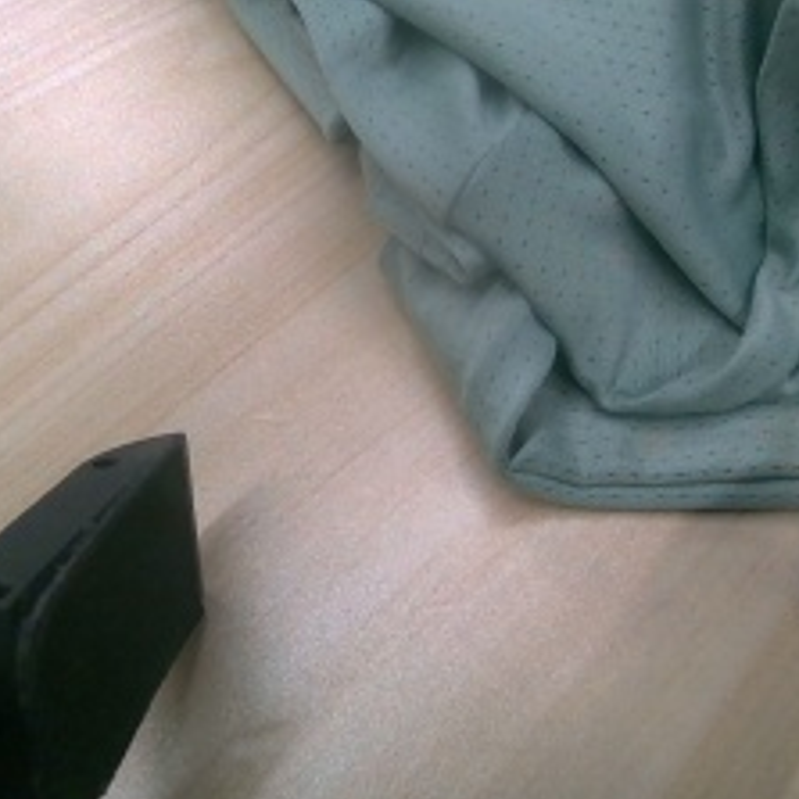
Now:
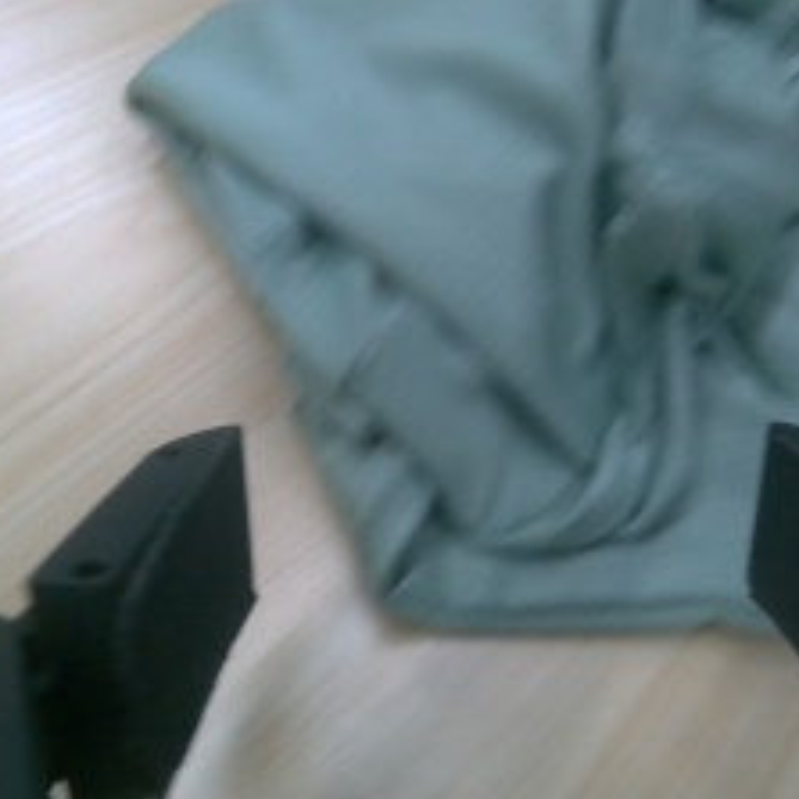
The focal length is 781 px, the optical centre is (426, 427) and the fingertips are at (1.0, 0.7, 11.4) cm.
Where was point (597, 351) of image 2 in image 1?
[748, 177]
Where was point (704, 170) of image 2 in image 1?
out of view
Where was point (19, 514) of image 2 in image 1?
[75, 379]
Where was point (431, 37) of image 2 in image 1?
out of view
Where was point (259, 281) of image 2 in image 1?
[338, 101]
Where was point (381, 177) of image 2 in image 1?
out of view
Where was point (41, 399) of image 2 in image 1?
[93, 253]
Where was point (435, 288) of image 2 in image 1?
[552, 98]
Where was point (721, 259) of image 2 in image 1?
out of view
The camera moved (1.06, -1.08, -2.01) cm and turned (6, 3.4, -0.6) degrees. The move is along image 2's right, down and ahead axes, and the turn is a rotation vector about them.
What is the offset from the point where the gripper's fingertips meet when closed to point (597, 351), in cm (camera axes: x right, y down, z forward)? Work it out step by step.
Same point in image 1: (748, 177)
Lens distortion: small
Corrected for the turn = (748, 177) rotated by (-6, -3.4, 0.6) degrees = (689, 272)
Parallax in x = 689 - 597 = 92 px
Pixels from centre = 689 - 426 = 263 px
Depth = (focal length * move right - pixels from centre * move ahead) / parallax = (781 * 1.06 - 263 * (-2.01)) / 92 = (827.86 - (-528.63)) / 92 = 1356.49 / 92 = 14.7 cm
Right of the camera = (x - centre x) * depth / focal length = (597 - 426) * 14.7 / 781 = 3.2 cm
Down from the camera = (y - centre y) * depth / focal length = (351 - 427) * 14.7 / 781 = -1.4 cm
From the fingertips = (right, down, depth) - fingertips = (3.2, -1.4, 14.7) - (1.0, 0.7, 11.4) = (2.2, -2.1, 3.3) cm
Between the fingers? no
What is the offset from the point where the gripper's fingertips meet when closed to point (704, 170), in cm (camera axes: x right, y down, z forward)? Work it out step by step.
Same point in image 1: out of view, so can't triangulate
Depth by eye: about 14.2 cm
Right of the camera = (x - centre x) * depth / focal length = (704 - 426) * 14.2 / 781 = 5.1 cm
Down from the camera = (y - centre y) * depth / focal length = (170 - 427) * 14.2 / 781 = -4.7 cm
From the fingertips = (right, down, depth) - fingertips = (5.1, -4.7, 14.2) - (1.0, 0.7, 11.4) = (4.1, -5.4, 2.8) cm
Between the fingers? no
